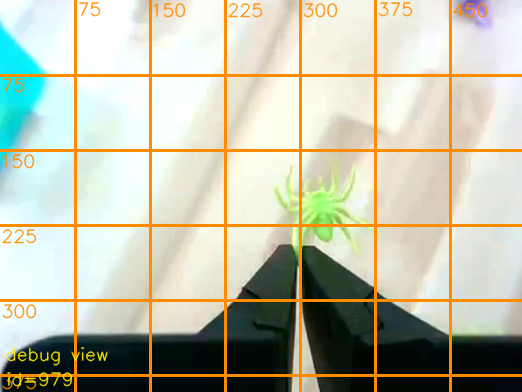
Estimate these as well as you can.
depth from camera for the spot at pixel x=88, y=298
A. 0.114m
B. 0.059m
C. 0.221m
C. 0.221m
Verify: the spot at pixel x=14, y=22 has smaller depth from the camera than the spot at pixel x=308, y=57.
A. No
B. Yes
A. No
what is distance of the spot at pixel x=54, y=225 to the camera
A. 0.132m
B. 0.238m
B. 0.238m
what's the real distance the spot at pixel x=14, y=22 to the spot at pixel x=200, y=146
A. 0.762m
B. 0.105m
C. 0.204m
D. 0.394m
C. 0.204m
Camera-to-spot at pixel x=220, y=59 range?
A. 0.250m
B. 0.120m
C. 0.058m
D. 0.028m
A. 0.250m
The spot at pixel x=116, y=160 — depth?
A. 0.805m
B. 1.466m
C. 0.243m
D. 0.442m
C. 0.243m
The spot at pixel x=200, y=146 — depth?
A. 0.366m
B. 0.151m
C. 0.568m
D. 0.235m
D. 0.235m
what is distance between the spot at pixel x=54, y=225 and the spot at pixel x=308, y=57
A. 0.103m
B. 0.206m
B. 0.206m
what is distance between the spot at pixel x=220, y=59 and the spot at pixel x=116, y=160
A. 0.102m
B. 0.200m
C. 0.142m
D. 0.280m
A. 0.102m
